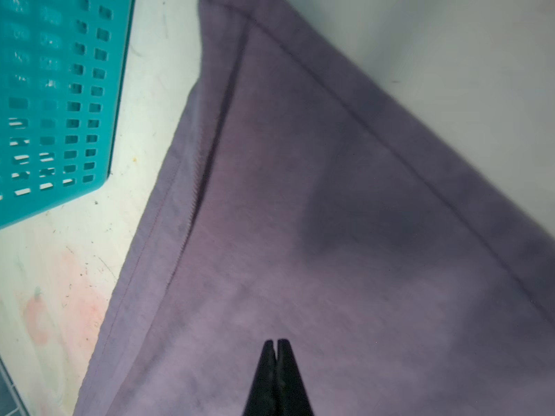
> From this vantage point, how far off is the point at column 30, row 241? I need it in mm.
331 millimetres
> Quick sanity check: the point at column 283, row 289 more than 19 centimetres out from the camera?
nope
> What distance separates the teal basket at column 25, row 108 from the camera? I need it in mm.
124 millimetres
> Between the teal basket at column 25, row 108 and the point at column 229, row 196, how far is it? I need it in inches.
4.7 inches
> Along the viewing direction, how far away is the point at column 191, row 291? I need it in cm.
17.5 centimetres
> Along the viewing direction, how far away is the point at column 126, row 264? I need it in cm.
21.6 centimetres
